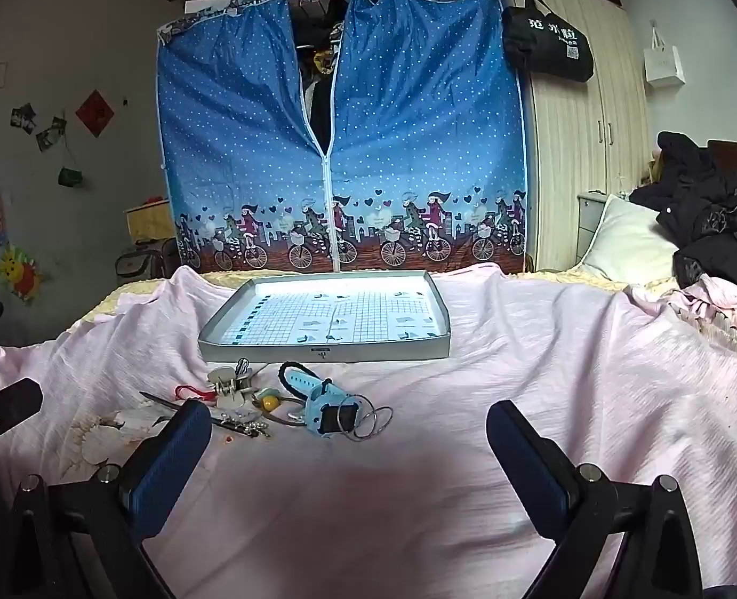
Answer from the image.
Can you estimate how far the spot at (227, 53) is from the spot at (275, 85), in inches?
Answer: ~11.6 inches
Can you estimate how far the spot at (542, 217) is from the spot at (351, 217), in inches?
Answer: ~31.2 inches
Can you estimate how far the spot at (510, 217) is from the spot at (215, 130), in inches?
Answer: ~48.9 inches
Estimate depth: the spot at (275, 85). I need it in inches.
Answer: ~40.4 inches
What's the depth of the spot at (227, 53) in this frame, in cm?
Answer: ~97.3 centimetres
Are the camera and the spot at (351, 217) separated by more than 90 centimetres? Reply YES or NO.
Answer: YES
